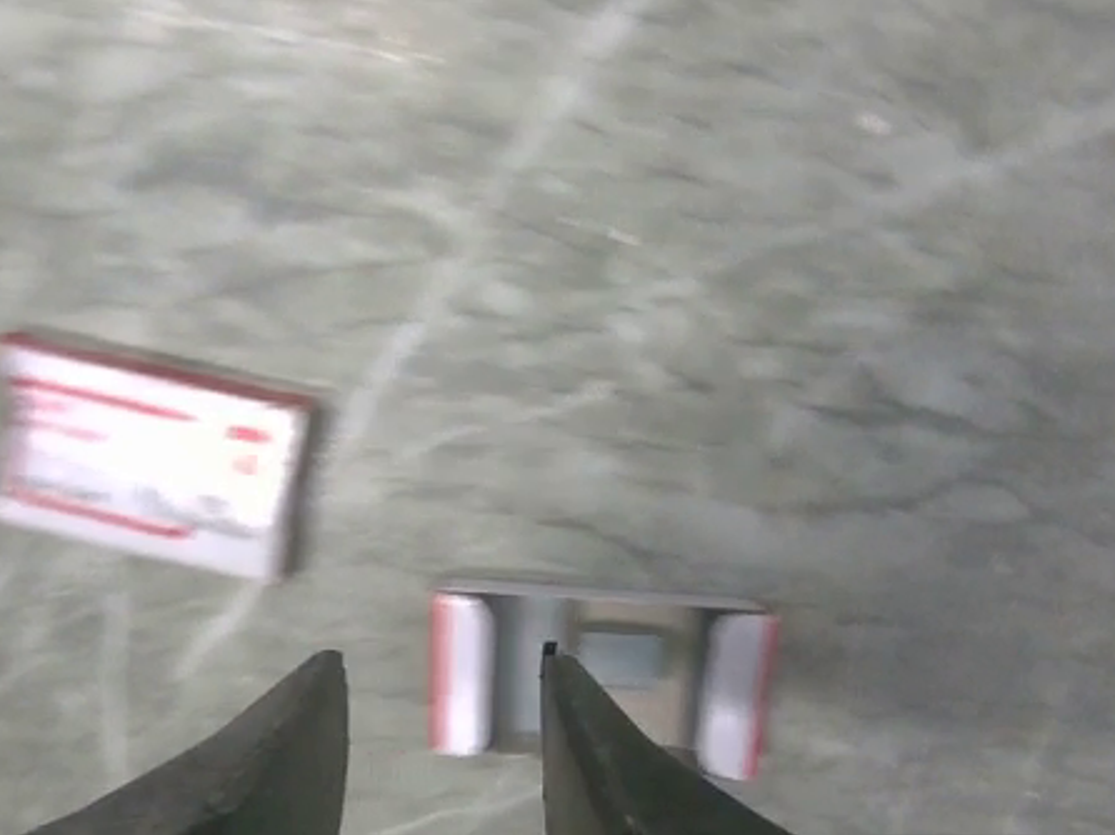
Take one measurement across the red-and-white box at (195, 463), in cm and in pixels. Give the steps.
True size ≈ 6.5 cm
Edge pixels: (3, 422), (301, 487)
Size in pixels = √((301 − 3)² + (487 − 422)²) = 305 px
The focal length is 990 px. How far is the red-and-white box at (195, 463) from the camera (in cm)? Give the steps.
Depth = focal length × true size ÷ size in pixels = 990 × 6.5 ÷ 305 = 21.1 cm
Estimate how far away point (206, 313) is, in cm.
20.5
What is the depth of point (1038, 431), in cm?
18.7
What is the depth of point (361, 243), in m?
0.20
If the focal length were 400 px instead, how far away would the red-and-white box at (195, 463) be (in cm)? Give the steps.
Depth = focal length × true size ÷ size in pixels = 400 × 6.5 ÷ 305 = 8.5 cm
